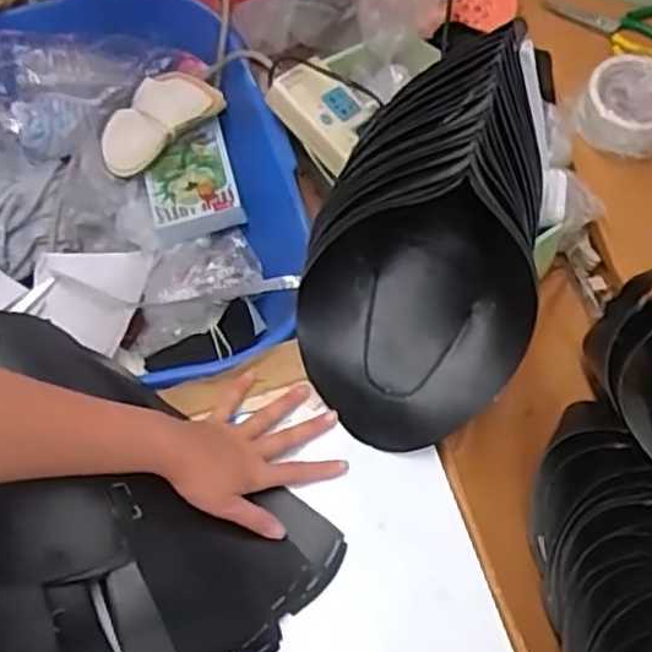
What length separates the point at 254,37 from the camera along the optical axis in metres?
0.865

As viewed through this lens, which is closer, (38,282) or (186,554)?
(186,554)

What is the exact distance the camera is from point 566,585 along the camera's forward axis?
2.110 ft

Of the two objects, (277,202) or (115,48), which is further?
(115,48)

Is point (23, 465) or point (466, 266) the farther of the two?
point (466, 266)

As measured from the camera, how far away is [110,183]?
0.852 metres

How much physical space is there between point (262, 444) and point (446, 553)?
0.176 meters

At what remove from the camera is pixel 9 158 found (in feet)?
2.899

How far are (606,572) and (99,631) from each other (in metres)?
0.398

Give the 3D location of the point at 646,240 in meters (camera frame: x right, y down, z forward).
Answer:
(0.348, -0.090, 0.852)

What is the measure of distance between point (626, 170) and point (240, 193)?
42.1 centimetres

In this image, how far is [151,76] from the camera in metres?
0.890

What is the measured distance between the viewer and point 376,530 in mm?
644

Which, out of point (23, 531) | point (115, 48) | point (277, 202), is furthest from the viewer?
point (115, 48)

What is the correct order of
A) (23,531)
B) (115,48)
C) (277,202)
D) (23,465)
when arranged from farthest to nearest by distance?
(115,48) → (277,202) → (23,531) → (23,465)

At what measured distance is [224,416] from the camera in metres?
0.663

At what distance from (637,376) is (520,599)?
21.8 cm

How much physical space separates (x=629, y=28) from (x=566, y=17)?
75mm

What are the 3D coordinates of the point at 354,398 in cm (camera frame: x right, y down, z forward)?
(2.5, 6.4, 66.9)

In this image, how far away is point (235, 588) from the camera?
0.592m

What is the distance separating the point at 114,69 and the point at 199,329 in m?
0.316

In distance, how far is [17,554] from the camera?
55.4cm

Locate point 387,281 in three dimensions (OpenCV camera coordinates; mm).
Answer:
(53, -36, 670)
